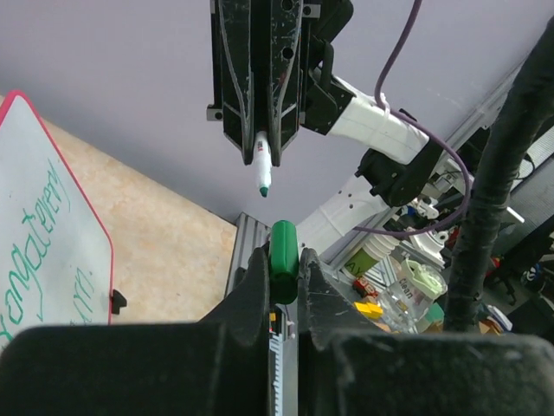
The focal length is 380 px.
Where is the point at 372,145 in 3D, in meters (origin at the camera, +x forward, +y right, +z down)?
(0.494, 0.127, -0.083)

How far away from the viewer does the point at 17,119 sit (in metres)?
0.407

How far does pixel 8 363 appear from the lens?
0.110ft

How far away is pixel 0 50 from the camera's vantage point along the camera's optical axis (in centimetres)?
79.1

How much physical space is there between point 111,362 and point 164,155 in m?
0.920

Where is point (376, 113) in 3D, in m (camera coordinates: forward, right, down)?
(0.462, 0.124, -0.117)

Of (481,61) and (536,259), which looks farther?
(536,259)

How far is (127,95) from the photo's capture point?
0.835 metres

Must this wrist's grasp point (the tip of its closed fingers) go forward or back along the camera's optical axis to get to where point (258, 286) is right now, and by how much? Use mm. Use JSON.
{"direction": "back", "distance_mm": 45}

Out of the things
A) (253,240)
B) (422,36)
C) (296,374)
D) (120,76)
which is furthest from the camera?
(253,240)

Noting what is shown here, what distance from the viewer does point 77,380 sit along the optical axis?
0.104 feet

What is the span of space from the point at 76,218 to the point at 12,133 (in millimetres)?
142

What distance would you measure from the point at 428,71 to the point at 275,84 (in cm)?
66.0

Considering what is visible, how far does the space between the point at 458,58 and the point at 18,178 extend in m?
0.799

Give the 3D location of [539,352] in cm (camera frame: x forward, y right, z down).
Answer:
(3.3, 2.4, 1.3)

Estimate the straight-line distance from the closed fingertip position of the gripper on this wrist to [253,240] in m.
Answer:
0.780

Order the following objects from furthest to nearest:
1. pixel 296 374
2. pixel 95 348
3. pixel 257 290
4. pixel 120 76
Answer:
pixel 120 76
pixel 296 374
pixel 257 290
pixel 95 348

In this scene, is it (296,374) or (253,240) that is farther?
(253,240)

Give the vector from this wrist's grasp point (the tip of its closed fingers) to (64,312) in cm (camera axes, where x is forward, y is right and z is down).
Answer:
(24.7, -22.8, 9.0)

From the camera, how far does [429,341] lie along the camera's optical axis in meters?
0.033

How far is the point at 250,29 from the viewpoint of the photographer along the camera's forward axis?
25.7cm

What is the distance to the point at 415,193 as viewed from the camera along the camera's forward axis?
0.576 meters

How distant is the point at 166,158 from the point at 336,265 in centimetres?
53.4

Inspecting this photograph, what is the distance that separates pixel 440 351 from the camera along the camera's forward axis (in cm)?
3.3

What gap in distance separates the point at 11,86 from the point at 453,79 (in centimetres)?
96.2

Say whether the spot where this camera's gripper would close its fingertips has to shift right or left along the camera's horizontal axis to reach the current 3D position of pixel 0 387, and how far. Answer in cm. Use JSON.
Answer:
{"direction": "left", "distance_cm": 2.7}
